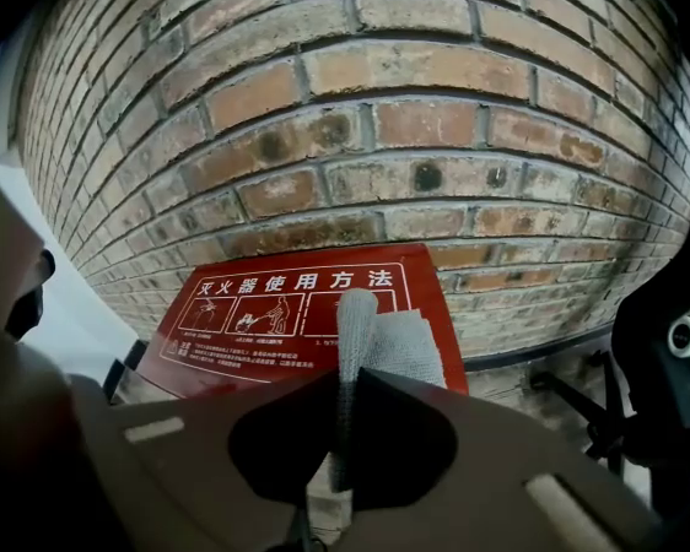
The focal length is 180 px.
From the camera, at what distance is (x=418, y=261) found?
7.52 inches

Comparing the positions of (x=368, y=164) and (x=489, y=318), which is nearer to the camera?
(x=368, y=164)

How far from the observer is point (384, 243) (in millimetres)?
246

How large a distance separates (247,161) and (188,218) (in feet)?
0.499

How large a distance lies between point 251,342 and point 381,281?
13.7 cm

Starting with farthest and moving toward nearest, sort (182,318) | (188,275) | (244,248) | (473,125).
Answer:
(188,275), (244,248), (182,318), (473,125)

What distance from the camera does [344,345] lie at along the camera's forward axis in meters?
0.100

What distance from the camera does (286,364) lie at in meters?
0.137

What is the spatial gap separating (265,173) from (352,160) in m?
0.103

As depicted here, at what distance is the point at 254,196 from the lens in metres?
0.216

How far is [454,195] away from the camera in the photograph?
191mm

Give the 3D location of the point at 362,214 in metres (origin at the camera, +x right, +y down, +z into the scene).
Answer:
(0.022, -0.077, 0.222)

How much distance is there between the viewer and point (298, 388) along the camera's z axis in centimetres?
7.2

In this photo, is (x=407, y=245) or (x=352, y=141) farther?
(x=407, y=245)

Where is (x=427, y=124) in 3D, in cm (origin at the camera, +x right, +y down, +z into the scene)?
(8.1, -15.3, 14.6)

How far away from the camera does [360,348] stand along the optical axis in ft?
0.323

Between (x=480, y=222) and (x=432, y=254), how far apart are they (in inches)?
3.12
